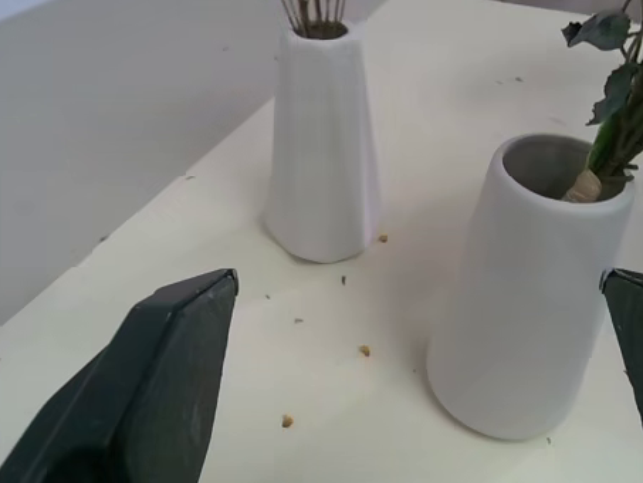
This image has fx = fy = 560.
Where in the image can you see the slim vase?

324,139

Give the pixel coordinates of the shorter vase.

524,287

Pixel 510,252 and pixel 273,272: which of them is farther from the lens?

pixel 273,272

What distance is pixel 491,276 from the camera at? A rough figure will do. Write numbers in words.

twenty-three centimetres

